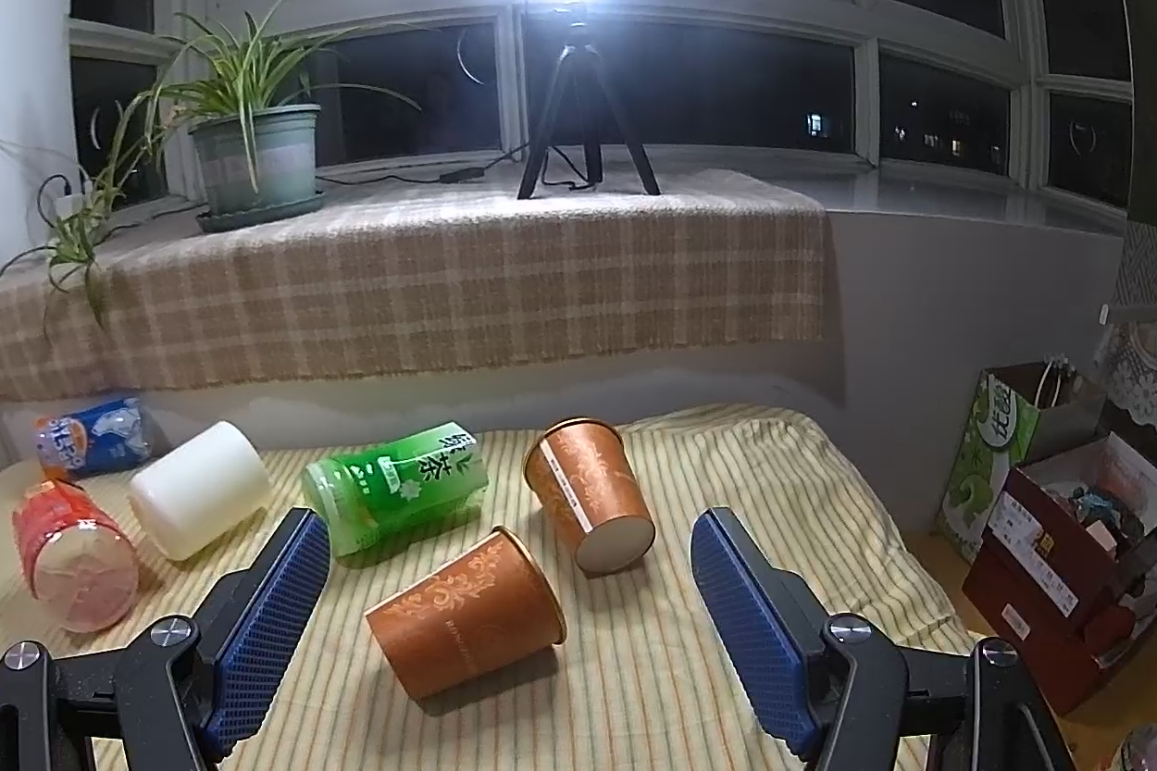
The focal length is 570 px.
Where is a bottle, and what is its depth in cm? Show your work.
Position in the image: (375, 493)
Endpoints: (383, 445), (410, 527)
Apparent size = √((410 - 383)² + (527 - 445)²) = 86 px
True size ≈ 5.7 cm
Distance = focal length × true size / apparent size = 570 × 5.7 / 86 = 37.8 cm
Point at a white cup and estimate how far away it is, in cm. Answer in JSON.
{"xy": [195, 493], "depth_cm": 34.0}
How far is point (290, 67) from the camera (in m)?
0.52
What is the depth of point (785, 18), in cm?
103.3
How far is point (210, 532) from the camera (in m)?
0.35
